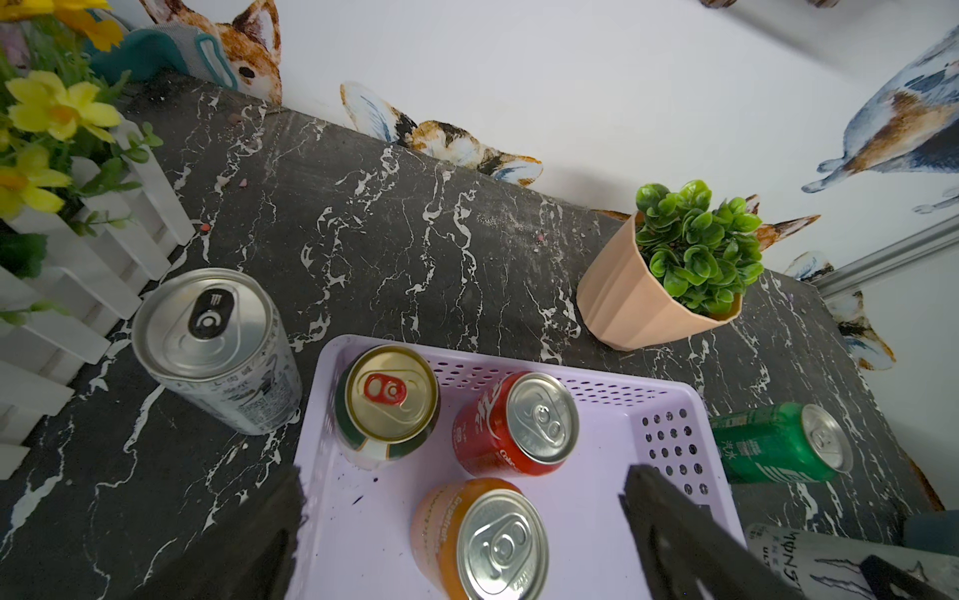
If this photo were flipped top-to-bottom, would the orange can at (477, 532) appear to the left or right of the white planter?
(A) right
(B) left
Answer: A
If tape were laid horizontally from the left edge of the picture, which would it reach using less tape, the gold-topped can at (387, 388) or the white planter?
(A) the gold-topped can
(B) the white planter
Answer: B
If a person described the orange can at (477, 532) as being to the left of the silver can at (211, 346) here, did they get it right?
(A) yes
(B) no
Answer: B
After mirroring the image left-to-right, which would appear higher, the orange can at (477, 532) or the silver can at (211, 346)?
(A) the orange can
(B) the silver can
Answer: B
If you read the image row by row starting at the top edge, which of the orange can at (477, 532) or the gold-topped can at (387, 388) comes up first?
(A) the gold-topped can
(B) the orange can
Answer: A
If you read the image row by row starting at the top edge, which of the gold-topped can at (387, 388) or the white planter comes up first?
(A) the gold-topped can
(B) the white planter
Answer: B
